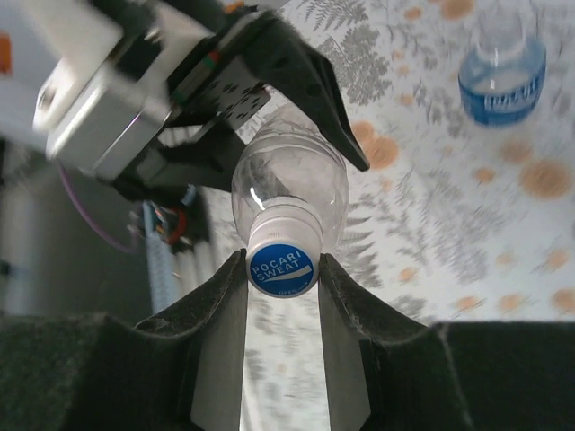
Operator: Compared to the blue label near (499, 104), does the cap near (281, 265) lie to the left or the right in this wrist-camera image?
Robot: left
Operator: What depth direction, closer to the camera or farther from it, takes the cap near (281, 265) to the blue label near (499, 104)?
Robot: farther
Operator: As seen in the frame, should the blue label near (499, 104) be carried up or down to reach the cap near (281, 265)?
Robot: down
